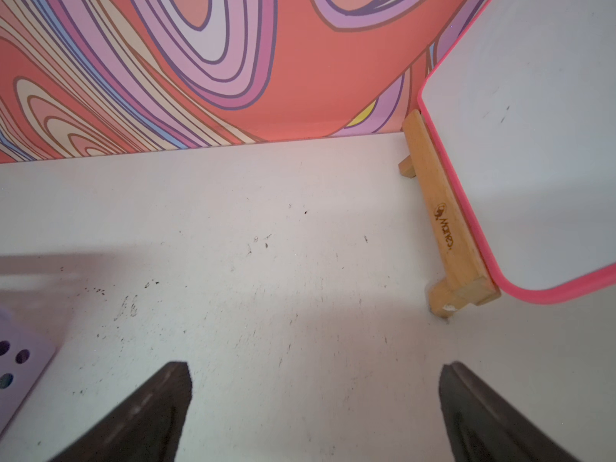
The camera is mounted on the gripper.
### Give me the depth of the spot at pixel (523, 400). Reply in plain English.
The camera is 15.1 cm from the spot at pixel (523, 400).

### Need depth of the spot at pixel (389, 241) from the camera. Reply in plain English.
The depth is 24.2 cm.

### Quick one: depth of the spot at pixel (393, 279)? Reply in plain English.
21.6 cm or so.

### The spot at pixel (564, 409): more than 9 cm from the lens or not? Write 1 for yes and 0 for no.
1

### Estimate the real-world distance between the spot at pixel (393, 279) and the spot at pixel (602, 369). Reply in plain English.
Around 13.5 cm, point to point.

### If I'm looking through this camera, how far away is the spot at pixel (563, 408)? Reply in plain English.
I'd estimate 14.6 cm.

